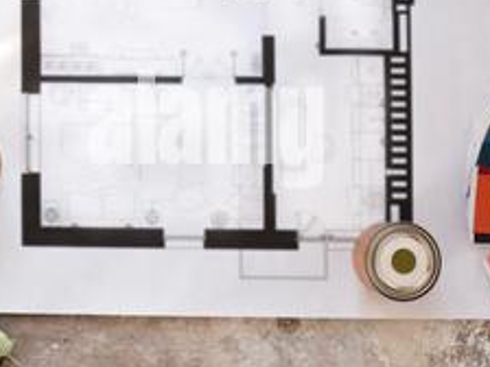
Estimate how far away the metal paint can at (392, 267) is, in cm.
84.2
